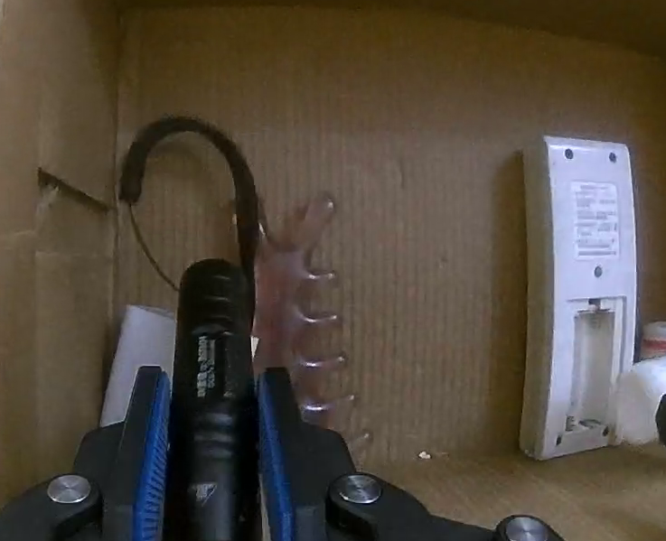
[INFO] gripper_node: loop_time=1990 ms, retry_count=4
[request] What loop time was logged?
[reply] The logged loop time was 1990 ms.
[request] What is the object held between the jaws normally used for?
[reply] It is normally used to shine light in dark places.
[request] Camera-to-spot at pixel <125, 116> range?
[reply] around 0.183 metres
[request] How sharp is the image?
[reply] The image is somewhat soft and grainy.
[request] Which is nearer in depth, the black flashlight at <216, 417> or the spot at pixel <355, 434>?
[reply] the black flashlight at <216, 417>
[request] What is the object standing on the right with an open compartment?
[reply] A white remote-like device
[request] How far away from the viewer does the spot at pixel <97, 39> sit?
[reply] around 0.150 metres
